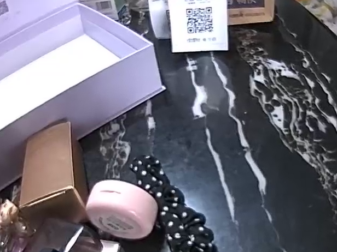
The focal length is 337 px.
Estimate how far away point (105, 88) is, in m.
0.315
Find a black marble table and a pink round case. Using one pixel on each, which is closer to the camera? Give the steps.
Black marble table: at (268, 162), depth ≈ 28.4 cm
Pink round case: at (121, 210), depth ≈ 21.3 cm
Comparison: 21.3 < 28.4
Closer to the camera: pink round case
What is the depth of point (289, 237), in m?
0.235
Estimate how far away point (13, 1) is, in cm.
39.1
